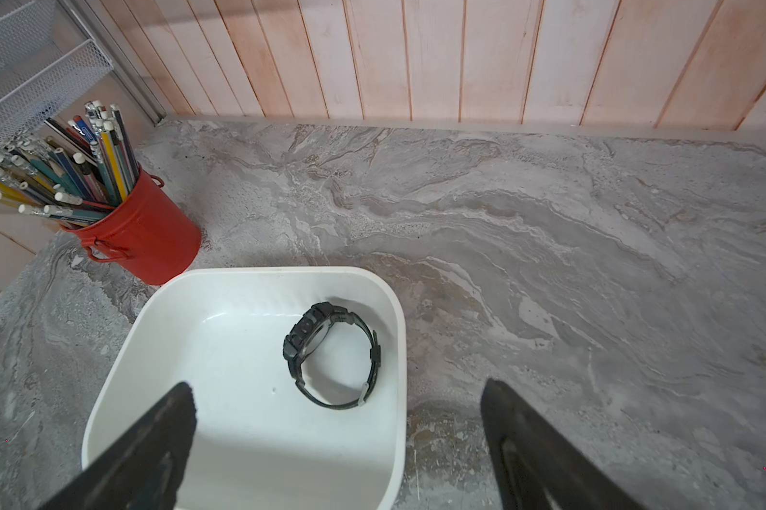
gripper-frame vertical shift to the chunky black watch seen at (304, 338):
12 cm down.
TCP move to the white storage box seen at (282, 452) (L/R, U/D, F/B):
5 cm to the left, then 19 cm down, then 9 cm forward.
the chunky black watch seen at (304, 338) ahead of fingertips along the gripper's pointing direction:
14 cm.
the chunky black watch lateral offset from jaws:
3 cm to the left.
